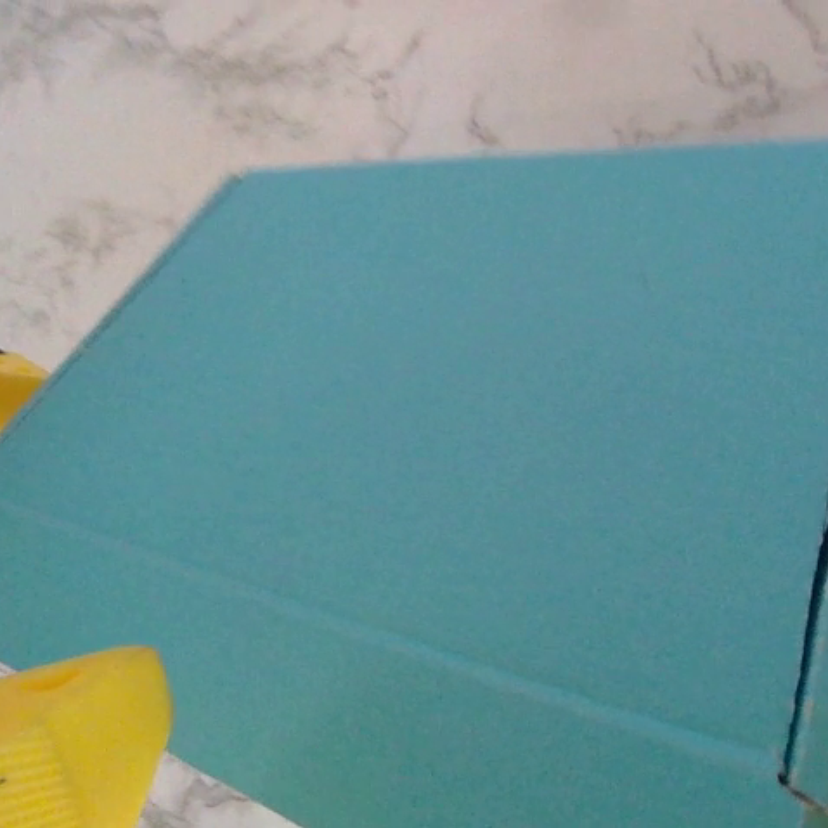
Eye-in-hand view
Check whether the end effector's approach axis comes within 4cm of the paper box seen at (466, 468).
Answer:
Yes
